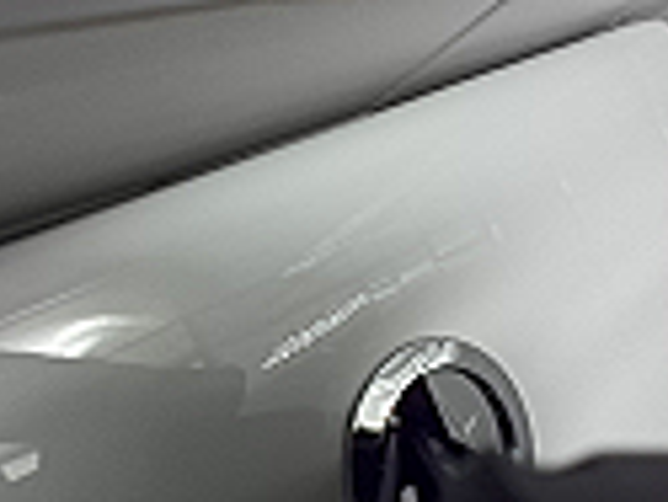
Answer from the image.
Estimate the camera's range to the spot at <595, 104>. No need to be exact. 0.20 metres
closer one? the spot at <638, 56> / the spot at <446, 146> The spot at <446, 146>
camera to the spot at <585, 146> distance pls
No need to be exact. 0.19 metres
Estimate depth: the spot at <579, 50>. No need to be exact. 0.21 metres
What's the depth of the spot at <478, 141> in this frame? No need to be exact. 0.17 metres
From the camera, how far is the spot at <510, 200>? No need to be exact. 0.17 metres
